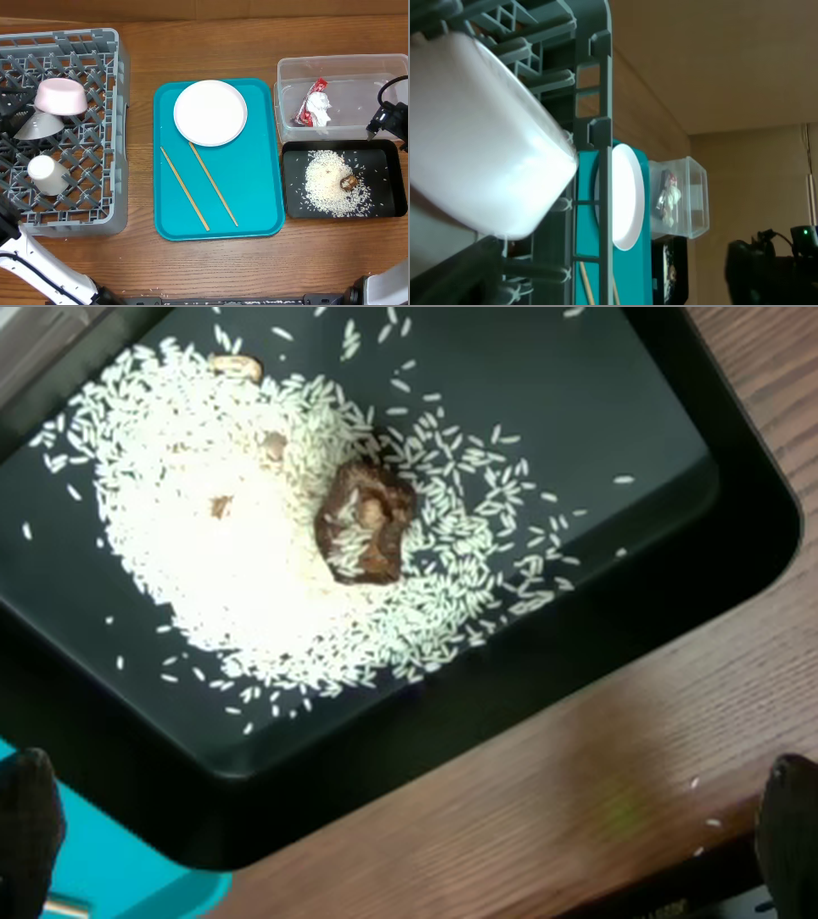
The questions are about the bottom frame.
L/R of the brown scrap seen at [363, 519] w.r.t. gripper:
left
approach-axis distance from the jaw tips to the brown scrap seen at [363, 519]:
0.147 metres
